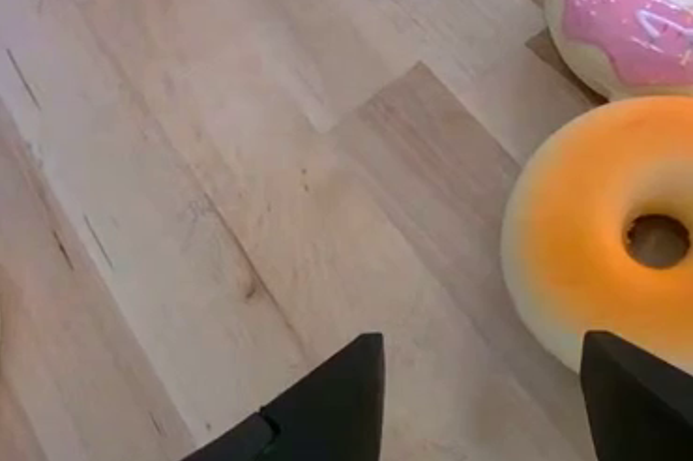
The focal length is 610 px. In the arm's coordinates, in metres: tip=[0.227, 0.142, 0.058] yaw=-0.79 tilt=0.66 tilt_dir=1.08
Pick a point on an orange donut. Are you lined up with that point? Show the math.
Orange donut: at (665, 237)
Going straight down, the gripper lands at: (530, 391)
Offset right in the picture: about 0.041 m
Offset up in the picture: about 0.043 m
Picture right, in the arm's axes = (cos(yaw), sin(yaw)) = (cos(-0.79), sin(-0.79)) = (0.704, -0.710)
Picture up, in the arm's axes = (-sin(yaw), cos(yaw)) = (0.710, 0.704)
Move = offset right * picture right + offset up * picture up = 0.041 * (0.704, -0.710) + 0.043 * (0.710, 0.704) = (0.059, 0.001) m
Target = tip + move = (0.227, 0.142) + (0.059, 0.001) = (0.286, 0.143) m
Distance to move = sqrt(0.059^2 + 0.001^2) = 0.059 m
Lined up (within 0.02 m)? 0.059 >= 0.02, so no
